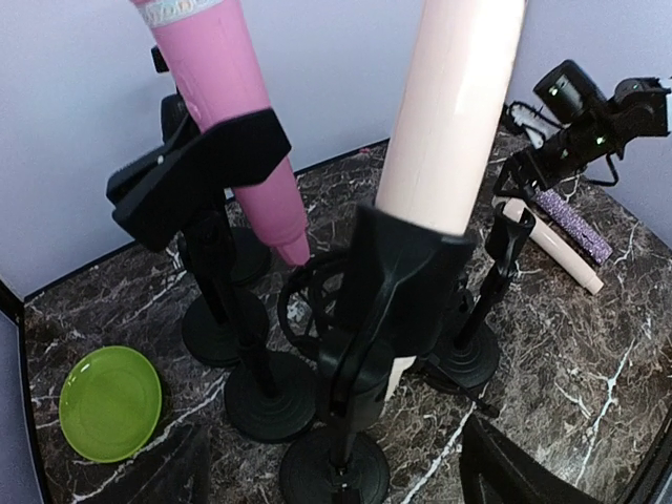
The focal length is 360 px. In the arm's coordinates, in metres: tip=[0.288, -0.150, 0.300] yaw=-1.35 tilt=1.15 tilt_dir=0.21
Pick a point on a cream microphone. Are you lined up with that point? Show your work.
Cream microphone: at (465, 49)
Where the gripper would land if it went straight down: (328, 498)
Offset right in the image ≈ 0.038 m
Offset up in the image ≈ 0.081 m
Image right, in the arm's axes = (cos(yaw), sin(yaw)) = (cos(-1.35), sin(-1.35)) = (0.219, -0.976)
Image up, in the arm's axes = (-sin(yaw), cos(yaw)) = (0.976, 0.219)
Move = offset right × image right + offset up × image up = 0.038 × (0.219, -0.976) + 0.081 × (0.976, 0.219) = (0.087, -0.019) m
Target = tip + move = (0.288, -0.150) + (0.087, -0.019) = (0.375, -0.169) m
Distance to move = √(0.087² + (-0.019)²) = 0.089 m
Lined up (within 0.02 m)? 0.089 ≥ 0.02, so no
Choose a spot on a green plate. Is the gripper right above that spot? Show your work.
Green plate: at (110, 394)
Where the gripper would land if it went straight down: (328, 498)
Offset right in the image ≈ -0.264 m
Offset up in the image ≈ 0.094 m
Image right, in the arm's axes = (cos(yaw), sin(yaw)) = (cos(-1.35), sin(-1.35)) = (0.219, -0.976)
Image up, in the arm's axes = (-sin(yaw), cos(yaw)) = (0.976, 0.219)
Move = offset right × image right + offset up × image up = -0.264 × (0.219, -0.976) + 0.094 × (0.976, 0.219) = (0.034, 0.278) m
Target = tip + move = (0.288, -0.150) + (0.034, 0.278) = (0.322, 0.128) m
Distance to move = √(0.034² + 0.278²) = 0.280 m
Lined up (within 0.02 m)? 0.280 ≥ 0.02, so no
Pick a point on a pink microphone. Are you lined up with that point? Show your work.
Pink microphone: at (202, 36)
Where the gripper would land if it went straight down: (328, 498)
Offset right in the image ≈ -0.044 m
Offset up in the image ≈ 0.100 m
Image right, in the arm's axes = (cos(yaw), sin(yaw)) = (cos(-1.35), sin(-1.35)) = (0.219, -0.976)
Image up, in the arm's axes = (-sin(yaw), cos(yaw)) = (0.976, 0.219)
Move = offset right × image right + offset up × image up = -0.044 × (0.219, -0.976) + 0.100 × (0.976, 0.219) = (0.088, 0.065) m
Target = tip + move = (0.288, -0.150) + (0.088, 0.065) = (0.376, -0.085) m
Distance to move = √(0.088² + 0.065²) = 0.109 m
Lined up (within 0.02 m)? 0.109 ≥ 0.02, so no
